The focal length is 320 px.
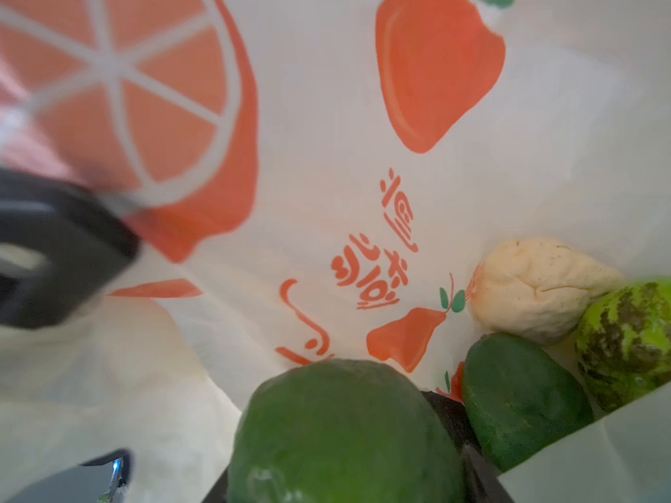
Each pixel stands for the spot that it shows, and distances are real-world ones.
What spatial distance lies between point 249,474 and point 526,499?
118mm

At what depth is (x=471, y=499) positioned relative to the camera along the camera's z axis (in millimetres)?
72

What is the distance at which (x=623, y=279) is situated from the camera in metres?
0.17

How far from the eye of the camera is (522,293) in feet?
0.57

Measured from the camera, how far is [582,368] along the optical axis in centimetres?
15.7

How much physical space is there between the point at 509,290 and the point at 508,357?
3.5 cm

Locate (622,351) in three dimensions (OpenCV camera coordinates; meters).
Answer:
(0.132, 0.042, 0.132)

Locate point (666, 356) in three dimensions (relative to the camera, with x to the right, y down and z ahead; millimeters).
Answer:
(139, 41, 119)

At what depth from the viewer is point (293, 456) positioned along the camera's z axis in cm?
6.8

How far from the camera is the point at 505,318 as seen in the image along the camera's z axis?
17.8 cm

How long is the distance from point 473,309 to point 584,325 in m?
0.06

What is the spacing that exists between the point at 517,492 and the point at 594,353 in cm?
7.4

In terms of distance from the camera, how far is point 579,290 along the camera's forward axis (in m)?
0.17

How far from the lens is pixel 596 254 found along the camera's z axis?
17.8 centimetres

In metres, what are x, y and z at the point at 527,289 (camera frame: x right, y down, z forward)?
(0.110, 0.021, 0.173)

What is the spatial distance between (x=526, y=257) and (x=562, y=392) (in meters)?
0.07

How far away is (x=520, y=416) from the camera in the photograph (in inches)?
5.93

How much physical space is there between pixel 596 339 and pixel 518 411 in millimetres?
51
